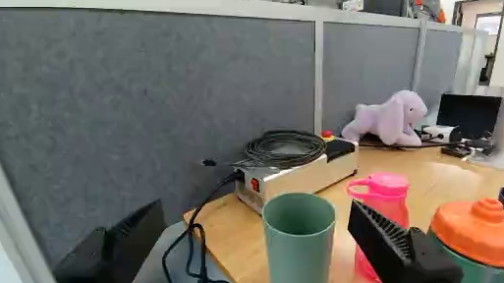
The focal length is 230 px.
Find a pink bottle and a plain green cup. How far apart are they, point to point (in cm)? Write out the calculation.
Pink bottle: at (384, 197), depth ≈ 31.7 cm
Plain green cup: at (300, 220), depth ≈ 32.7 cm
Gap across the image ≈ 11.8 cm
Depth gap = 32.7 − 31.7 = 1.0 cm
Distance = √(gap across the image² + depth gap²) = √(11.8² + 1.0²) = 11.8 cm
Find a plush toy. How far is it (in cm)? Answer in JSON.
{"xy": [389, 120], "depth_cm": 80.2}
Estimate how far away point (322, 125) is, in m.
0.892
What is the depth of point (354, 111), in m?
0.997
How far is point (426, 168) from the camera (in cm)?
70.3
